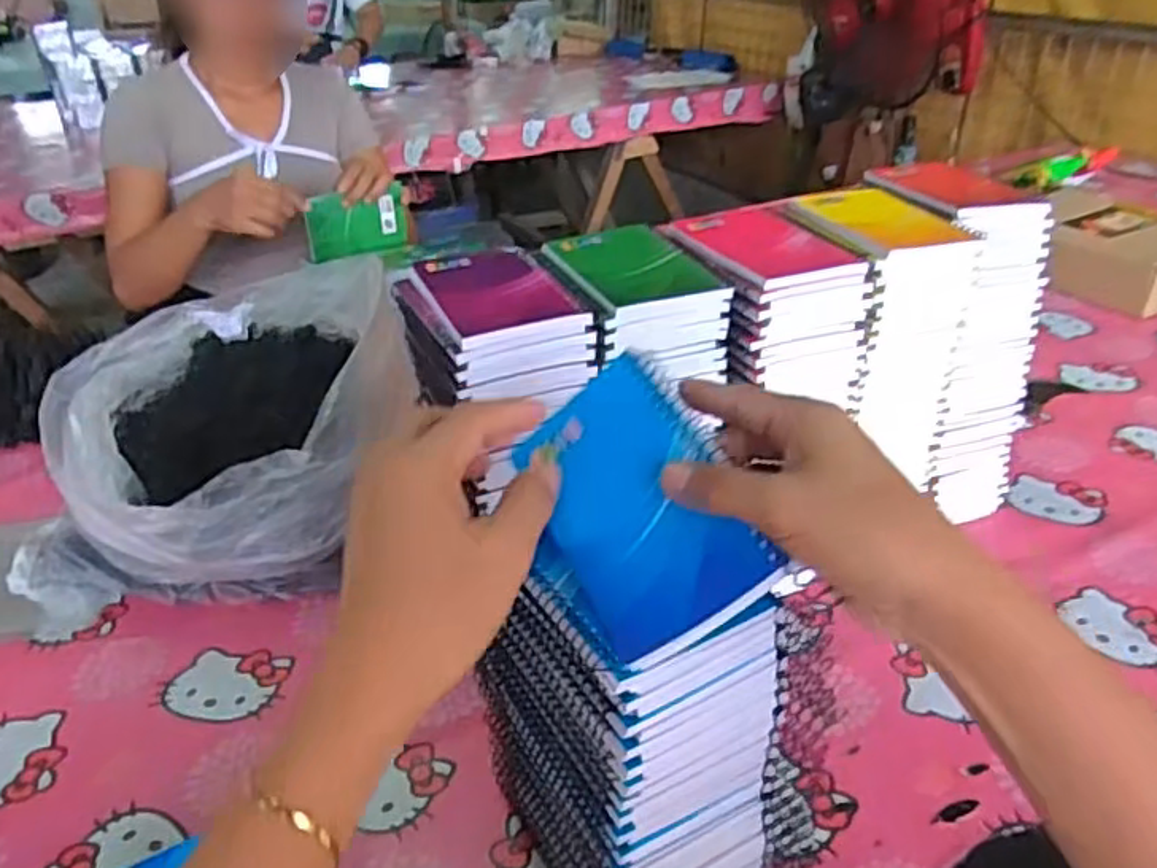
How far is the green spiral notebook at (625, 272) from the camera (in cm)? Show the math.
Edge pixels: (543, 246), (728, 312)
Physical span ≈ 13.0 cm
Apparent span = √((728 − 543)² + (312 − 246)²) = 196 px
Focal length ≈ 900 px
Depth = focal length × physical span / apparent span = 900 × 13.0 / 196 = 59.7 cm
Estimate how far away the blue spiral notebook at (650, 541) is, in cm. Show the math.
Edge pixels: (569, 400), (712, 632)
Physical span ≈ 12.1 cm
Apparent span = √((712 − 569)² + (632 − 400)²) = 273 px
Depth = focal length × physical span / apparent span = 900 × 12.1 / 273 = 39.9 cm
